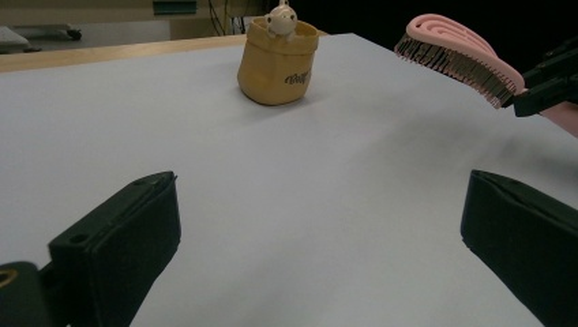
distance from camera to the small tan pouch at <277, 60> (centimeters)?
30.0 centimeters

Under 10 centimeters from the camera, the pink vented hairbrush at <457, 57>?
Nope

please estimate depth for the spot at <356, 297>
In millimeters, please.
176 millimeters

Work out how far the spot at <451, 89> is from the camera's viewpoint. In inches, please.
19.4 inches

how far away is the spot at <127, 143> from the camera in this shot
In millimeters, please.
244 millimeters

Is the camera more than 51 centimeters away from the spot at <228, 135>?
Nope

